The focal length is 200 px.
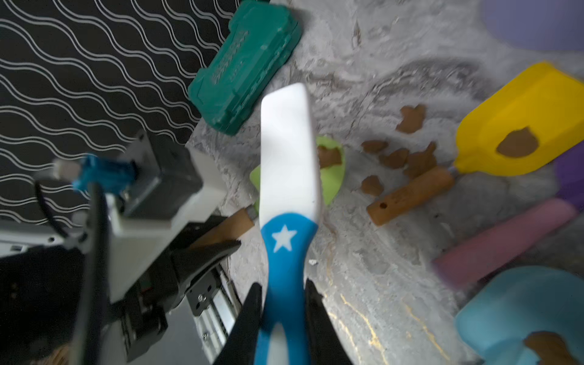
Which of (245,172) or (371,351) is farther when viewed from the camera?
(245,172)

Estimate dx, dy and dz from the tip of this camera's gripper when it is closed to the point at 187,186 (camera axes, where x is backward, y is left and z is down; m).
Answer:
(-0.005, 0.048, -0.047)

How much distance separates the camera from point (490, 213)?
18.3 centimetres

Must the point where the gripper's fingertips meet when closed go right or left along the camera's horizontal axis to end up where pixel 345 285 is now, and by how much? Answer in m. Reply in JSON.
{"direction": "right", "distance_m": 0.071}

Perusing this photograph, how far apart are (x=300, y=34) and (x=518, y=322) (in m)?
0.442

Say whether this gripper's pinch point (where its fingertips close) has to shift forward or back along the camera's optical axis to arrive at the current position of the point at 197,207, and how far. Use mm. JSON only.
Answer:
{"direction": "forward", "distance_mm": 18}

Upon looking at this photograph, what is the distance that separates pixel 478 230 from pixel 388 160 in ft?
0.330

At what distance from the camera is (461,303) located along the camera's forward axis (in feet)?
0.584

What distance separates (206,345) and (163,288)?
0.250 m

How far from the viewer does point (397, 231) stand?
218 millimetres

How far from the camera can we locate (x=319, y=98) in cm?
32.6

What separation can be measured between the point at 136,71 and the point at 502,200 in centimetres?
62.8

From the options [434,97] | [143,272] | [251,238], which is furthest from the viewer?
[251,238]

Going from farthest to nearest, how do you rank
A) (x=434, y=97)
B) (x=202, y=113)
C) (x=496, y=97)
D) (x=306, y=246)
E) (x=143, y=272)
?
(x=202, y=113) → (x=434, y=97) → (x=496, y=97) → (x=143, y=272) → (x=306, y=246)

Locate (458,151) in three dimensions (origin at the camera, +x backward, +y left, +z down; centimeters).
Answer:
(-20.8, -17.9, -2.6)

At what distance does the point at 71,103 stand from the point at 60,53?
8.5cm

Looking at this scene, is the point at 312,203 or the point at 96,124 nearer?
the point at 312,203

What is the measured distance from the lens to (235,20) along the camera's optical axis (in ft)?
1.441

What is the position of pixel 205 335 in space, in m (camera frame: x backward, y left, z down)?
(-0.317, 0.120, 0.227)

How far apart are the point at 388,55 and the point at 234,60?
0.271 m

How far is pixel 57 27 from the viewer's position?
1.158ft

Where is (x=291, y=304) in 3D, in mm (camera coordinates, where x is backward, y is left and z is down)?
(-78, -3, 45)

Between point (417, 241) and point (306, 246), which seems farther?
point (417, 241)

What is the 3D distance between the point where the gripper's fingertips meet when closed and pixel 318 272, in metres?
0.174

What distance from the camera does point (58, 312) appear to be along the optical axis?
0.116 m

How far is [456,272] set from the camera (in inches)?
6.26

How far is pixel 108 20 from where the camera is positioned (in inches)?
15.21
